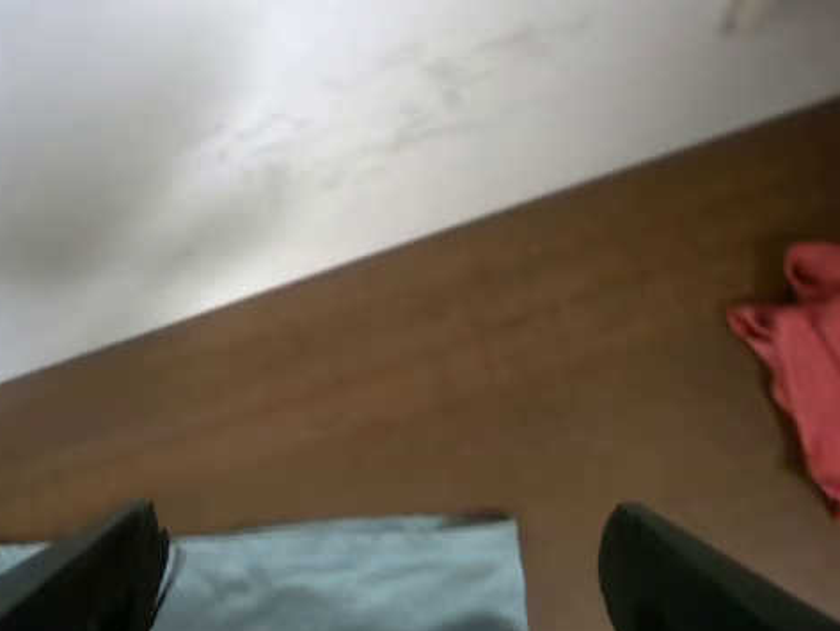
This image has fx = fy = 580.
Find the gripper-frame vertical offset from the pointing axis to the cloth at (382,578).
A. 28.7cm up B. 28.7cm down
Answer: B.
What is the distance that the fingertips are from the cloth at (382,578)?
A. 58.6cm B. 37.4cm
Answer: B.
